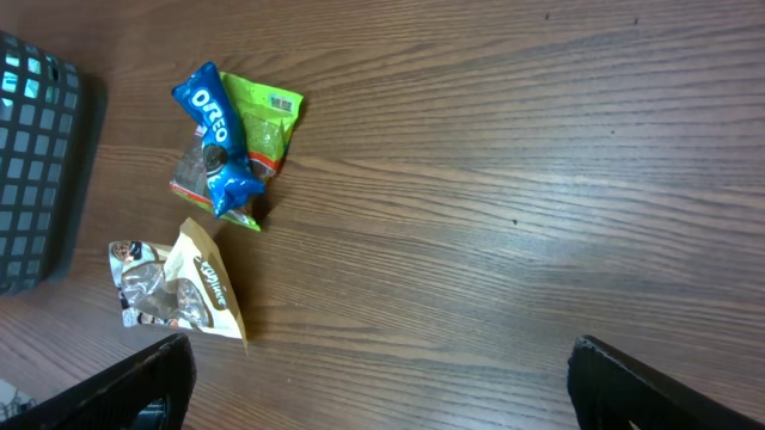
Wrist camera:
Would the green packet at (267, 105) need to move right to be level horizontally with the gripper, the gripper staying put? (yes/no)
Yes.

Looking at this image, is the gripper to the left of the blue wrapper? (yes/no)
No.

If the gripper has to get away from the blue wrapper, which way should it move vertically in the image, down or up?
down

